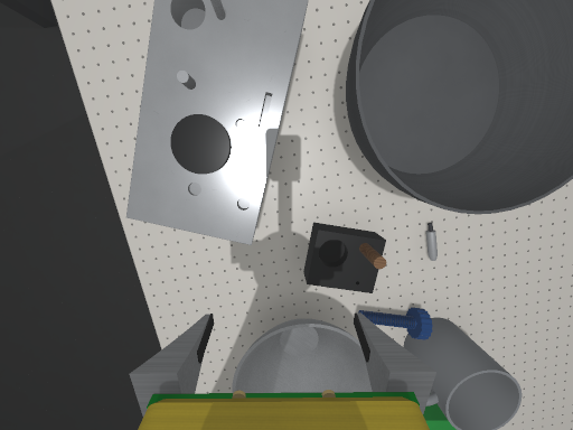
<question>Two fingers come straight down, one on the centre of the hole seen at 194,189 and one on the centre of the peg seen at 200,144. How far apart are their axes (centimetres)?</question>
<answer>4.0</answer>
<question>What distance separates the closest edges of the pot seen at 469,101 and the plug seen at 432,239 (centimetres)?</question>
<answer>5.4</answer>
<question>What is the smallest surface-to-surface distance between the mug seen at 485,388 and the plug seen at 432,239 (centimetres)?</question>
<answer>9.0</answer>
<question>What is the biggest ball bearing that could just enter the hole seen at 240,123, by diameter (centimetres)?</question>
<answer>0.9</answer>
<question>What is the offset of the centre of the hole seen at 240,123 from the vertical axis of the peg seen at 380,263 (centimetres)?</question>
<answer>18.6</answer>
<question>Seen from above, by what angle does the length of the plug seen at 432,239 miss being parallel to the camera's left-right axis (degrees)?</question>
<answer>78</answer>
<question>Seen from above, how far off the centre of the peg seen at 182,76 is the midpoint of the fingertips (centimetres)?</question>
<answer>16.9</answer>
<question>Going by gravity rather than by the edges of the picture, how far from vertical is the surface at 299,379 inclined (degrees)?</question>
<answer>37</answer>
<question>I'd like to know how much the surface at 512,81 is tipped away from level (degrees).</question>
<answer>63</answer>
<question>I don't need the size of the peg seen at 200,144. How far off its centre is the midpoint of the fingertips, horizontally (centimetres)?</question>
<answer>12.2</answer>
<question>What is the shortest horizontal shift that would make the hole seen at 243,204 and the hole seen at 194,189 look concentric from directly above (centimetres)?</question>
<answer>4.6</answer>
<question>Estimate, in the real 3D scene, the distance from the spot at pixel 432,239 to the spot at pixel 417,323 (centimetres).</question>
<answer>10.9</answer>
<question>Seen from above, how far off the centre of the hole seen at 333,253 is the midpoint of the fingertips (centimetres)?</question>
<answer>6.4</answer>
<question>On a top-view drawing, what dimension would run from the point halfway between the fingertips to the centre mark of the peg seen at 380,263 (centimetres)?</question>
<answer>9.9</answer>
